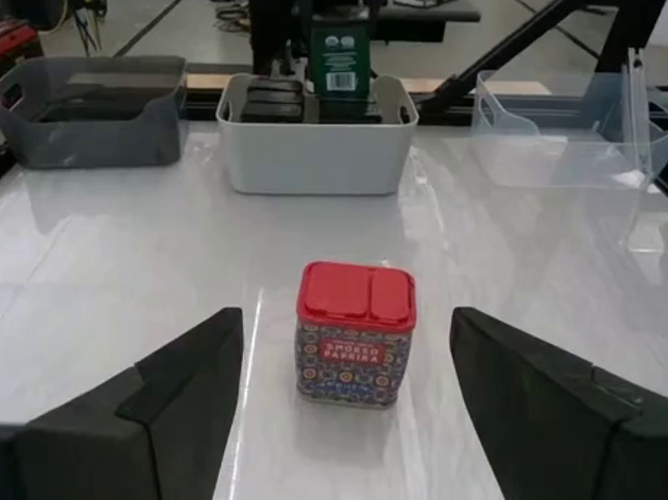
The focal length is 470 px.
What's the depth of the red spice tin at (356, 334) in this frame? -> Estimated at 9.9 in.
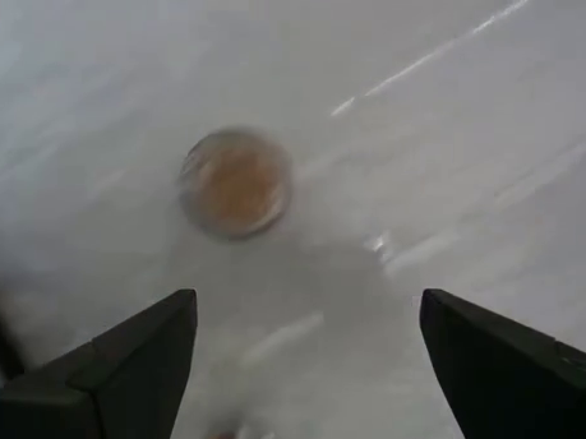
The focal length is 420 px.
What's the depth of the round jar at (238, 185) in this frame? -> Estimated at 7.2 in.
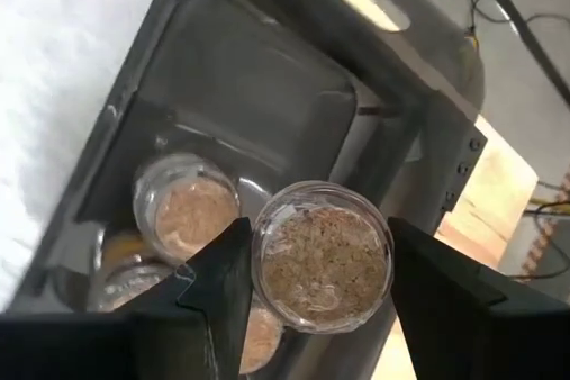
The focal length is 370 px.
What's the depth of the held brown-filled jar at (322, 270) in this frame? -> Estimated at 3.5 in.
